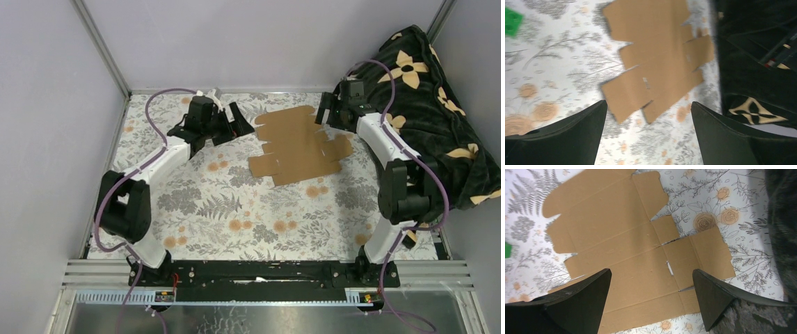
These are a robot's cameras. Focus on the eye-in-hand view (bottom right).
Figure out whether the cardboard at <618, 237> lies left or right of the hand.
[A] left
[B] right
A
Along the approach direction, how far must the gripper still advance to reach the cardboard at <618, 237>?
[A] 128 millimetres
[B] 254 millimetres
A
